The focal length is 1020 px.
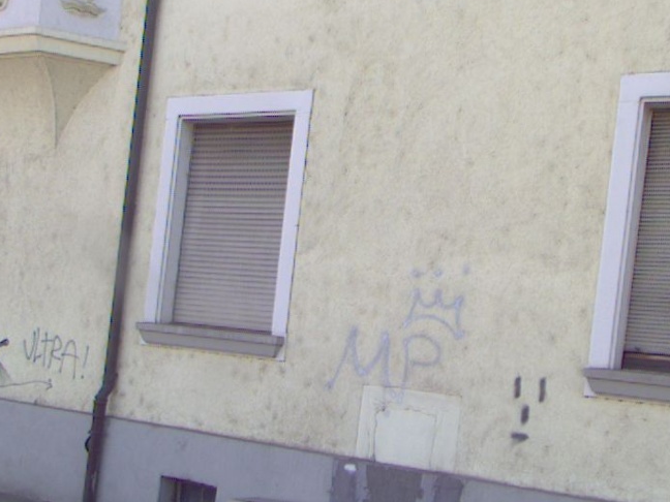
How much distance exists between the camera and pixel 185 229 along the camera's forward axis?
9.06m

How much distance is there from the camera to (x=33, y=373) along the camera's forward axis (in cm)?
960

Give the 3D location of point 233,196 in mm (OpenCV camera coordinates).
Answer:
(-870, -432, 8865)

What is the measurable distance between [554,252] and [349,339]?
172 cm

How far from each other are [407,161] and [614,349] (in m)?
2.09

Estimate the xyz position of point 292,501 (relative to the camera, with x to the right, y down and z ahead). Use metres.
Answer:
(-0.33, 1.86, 7.76)

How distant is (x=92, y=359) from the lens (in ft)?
30.3

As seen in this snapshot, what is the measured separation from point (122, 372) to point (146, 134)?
203 centimetres

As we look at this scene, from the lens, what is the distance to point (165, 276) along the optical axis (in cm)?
895

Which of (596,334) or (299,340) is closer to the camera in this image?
(596,334)

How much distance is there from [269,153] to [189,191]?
2.86 feet

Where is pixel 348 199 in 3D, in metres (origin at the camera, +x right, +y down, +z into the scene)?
(0.11, -0.37, 8.01)

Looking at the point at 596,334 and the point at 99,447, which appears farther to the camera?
the point at 99,447

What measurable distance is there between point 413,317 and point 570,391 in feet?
4.29

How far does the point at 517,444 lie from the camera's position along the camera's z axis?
695cm

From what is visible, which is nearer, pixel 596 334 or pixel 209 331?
pixel 596 334

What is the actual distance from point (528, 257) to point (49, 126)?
4997 mm

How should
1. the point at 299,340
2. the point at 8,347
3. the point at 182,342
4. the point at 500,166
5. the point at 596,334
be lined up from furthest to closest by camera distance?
the point at 8,347
the point at 182,342
the point at 299,340
the point at 500,166
the point at 596,334

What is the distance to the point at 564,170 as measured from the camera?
7.11 metres

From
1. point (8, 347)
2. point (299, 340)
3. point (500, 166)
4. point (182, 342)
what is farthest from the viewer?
point (8, 347)

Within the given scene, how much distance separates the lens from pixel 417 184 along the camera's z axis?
7.71 metres

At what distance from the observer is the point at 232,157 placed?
892 cm

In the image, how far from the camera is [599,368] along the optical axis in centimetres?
676
